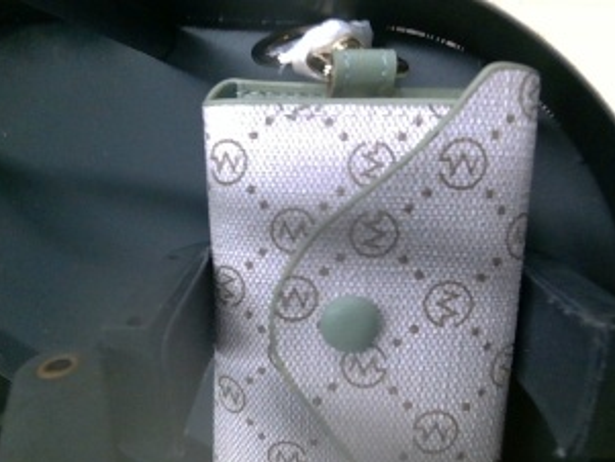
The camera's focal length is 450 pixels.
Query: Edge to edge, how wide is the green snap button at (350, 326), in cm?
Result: Around 1.1cm
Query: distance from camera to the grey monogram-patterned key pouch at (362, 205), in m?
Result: Around 0.073m
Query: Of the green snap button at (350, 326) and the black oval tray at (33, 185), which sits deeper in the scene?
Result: The black oval tray
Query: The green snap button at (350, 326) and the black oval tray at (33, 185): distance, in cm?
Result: Around 15.5cm
